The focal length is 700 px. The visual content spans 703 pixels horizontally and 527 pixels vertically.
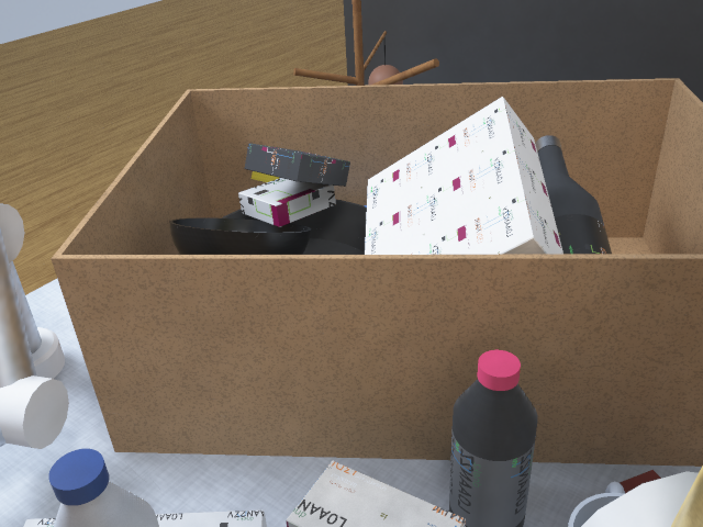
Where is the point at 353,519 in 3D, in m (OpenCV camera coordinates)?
(0.001, 0.186, 0.510)

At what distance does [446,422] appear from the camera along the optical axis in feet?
2.04

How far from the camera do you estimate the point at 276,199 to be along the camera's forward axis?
0.76m

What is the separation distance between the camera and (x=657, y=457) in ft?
2.05

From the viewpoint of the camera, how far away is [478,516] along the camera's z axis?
556mm

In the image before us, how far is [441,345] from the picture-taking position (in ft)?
1.89

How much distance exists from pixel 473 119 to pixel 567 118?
245mm

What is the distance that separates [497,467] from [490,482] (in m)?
0.02

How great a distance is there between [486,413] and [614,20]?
0.72 meters

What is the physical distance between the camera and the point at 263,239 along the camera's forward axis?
658mm

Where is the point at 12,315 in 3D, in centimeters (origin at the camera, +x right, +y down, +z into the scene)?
(-29.5, 4.5, 61.2)

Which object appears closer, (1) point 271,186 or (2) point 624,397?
(2) point 624,397

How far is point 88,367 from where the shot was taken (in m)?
0.62

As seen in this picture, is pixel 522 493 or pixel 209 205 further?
pixel 209 205

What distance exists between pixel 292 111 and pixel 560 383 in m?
0.49

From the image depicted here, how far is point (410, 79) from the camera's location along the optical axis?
4.114 ft

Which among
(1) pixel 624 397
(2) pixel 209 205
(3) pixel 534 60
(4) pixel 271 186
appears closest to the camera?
(1) pixel 624 397

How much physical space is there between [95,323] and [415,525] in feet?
1.01

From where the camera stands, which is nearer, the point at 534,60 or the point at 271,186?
the point at 271,186

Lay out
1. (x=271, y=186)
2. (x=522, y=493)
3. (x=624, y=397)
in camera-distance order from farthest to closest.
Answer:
(x=271, y=186), (x=624, y=397), (x=522, y=493)

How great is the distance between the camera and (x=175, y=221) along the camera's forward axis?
720mm

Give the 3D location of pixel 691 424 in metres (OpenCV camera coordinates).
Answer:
(0.290, 0.137, 0.601)

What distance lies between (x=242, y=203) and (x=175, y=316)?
0.24m
